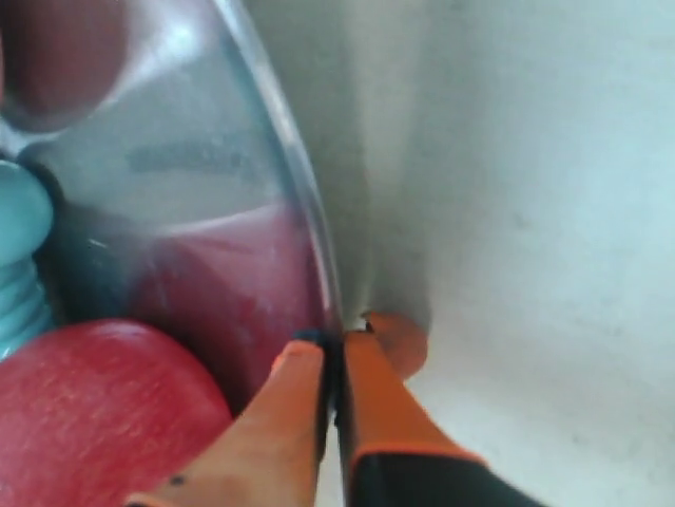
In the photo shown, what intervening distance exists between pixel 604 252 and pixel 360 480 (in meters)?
0.072

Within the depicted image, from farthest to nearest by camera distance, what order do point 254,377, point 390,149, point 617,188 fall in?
point 254,377 > point 390,149 > point 617,188

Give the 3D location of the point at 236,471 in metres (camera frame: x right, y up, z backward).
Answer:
(-0.012, -0.030, -0.065)

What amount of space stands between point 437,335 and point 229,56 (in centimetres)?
8.6

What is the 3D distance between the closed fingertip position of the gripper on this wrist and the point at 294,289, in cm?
2.5

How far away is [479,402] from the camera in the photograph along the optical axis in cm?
13.5

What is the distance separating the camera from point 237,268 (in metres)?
0.139

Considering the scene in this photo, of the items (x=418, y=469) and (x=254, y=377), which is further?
(x=254, y=377)

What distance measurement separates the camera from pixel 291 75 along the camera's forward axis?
13.0cm

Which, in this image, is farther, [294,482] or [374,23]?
[374,23]

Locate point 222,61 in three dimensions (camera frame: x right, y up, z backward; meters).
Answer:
(-0.027, 0.040, -0.124)

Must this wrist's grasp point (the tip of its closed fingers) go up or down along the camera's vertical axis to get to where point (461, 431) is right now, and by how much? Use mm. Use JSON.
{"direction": "down", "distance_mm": 22}

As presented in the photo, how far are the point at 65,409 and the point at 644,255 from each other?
13.3 centimetres

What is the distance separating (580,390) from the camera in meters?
0.119

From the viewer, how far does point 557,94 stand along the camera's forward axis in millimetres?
102

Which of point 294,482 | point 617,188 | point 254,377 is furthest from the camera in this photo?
point 254,377

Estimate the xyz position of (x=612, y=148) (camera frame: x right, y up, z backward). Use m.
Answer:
(0.053, 0.016, -0.100)

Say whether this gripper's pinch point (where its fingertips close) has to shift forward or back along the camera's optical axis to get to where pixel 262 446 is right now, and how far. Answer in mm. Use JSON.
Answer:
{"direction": "back", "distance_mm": 48}

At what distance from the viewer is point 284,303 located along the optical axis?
0.138m

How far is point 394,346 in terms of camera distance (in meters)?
0.130

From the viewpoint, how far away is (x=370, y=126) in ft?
0.410

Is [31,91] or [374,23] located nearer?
[374,23]

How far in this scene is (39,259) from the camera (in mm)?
165

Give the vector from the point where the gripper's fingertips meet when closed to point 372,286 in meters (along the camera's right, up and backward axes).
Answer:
(0.011, 0.017, -0.021)

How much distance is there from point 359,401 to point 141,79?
9.6cm

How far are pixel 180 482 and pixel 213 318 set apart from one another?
0.087 meters

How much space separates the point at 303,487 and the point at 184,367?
85 millimetres
